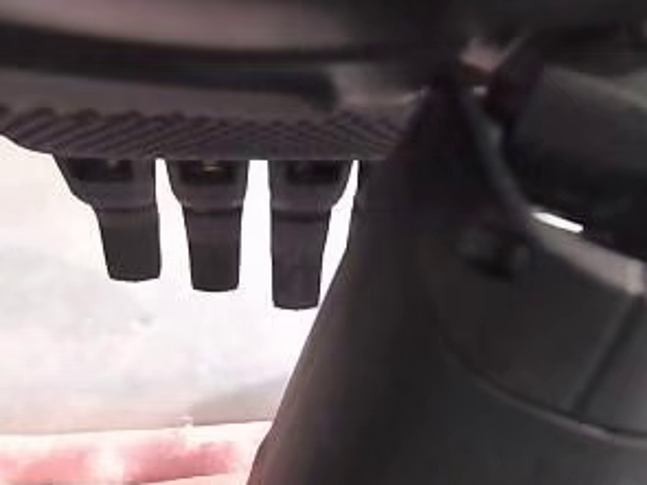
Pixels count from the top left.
Q1. As seen in the photo, which lies farther from the camera: the point at (130, 358) or the point at (281, 58)?
A1. the point at (130, 358)

Q2. Need depth of the point at (211, 336) from the camera. In cm, please.
A2. around 31 cm

Q3. The point at (126, 251) or the point at (141, 53): which one is nearer the camera?
A3. the point at (141, 53)

Q4. How far from the camera would you say the point at (112, 444) is, in cm?
A4. around 27 cm

